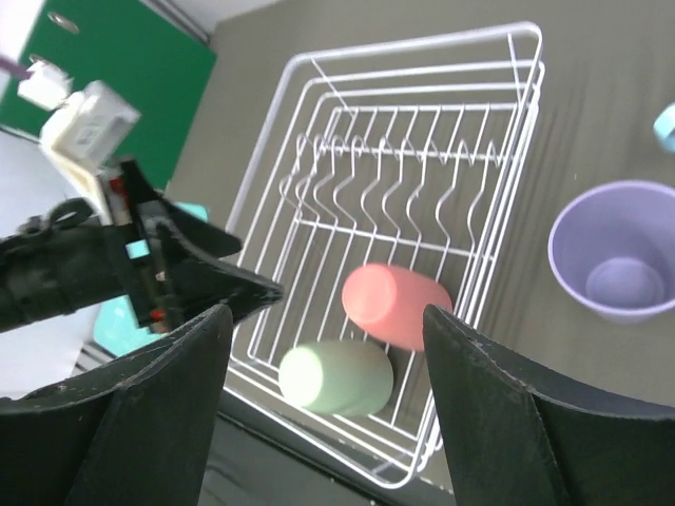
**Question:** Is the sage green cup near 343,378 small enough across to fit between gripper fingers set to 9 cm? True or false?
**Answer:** True

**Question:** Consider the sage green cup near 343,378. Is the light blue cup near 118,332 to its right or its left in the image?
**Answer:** Left

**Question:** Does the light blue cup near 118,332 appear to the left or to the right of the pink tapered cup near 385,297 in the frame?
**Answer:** Left

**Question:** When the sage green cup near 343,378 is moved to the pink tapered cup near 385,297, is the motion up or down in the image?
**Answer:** Up

